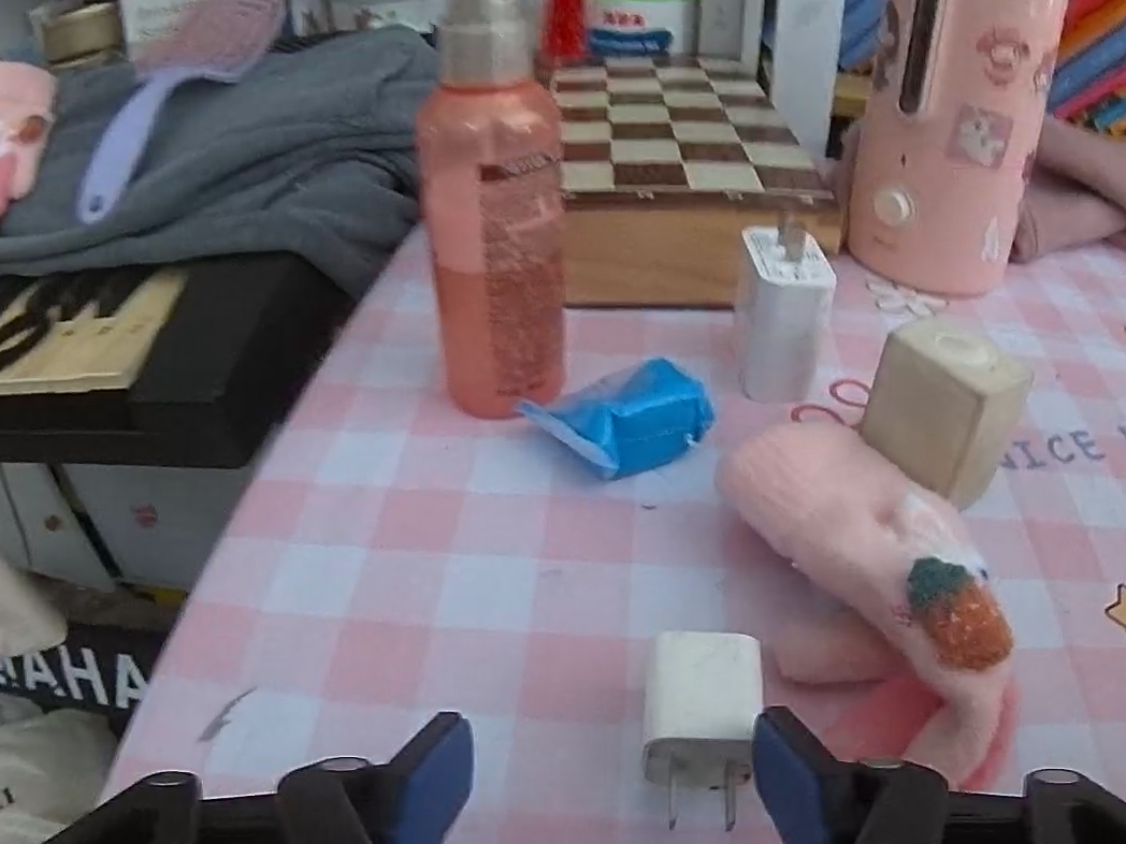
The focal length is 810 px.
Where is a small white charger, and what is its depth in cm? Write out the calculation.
Position in the image: (703, 703)
Opposite edges: (699, 788), (707, 631)
Span in pixels = √((707 - 699)² + (788 - 631)²) = 157 px
Actual span ≈ 3.6 cm
Depth = focal length · actual span / span in pixels = 810 · 3.6 / 157 = 18.6 cm
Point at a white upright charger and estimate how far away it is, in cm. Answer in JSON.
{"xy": [783, 309], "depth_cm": 25.7}
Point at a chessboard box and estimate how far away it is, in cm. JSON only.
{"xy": [681, 148], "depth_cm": 33.9}
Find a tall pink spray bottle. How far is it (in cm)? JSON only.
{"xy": [493, 223], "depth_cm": 22.0}
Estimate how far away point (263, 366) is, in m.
0.295
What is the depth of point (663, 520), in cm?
24.2
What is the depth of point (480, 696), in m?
0.199
